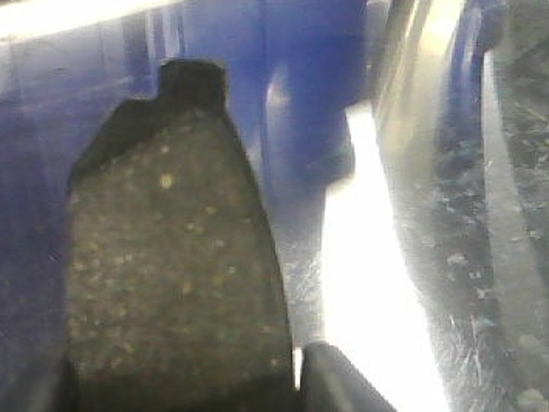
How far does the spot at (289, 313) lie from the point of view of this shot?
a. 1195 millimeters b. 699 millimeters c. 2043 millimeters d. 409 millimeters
d
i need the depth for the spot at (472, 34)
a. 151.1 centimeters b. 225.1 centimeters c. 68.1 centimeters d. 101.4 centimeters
c
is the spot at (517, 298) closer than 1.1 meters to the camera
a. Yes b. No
a
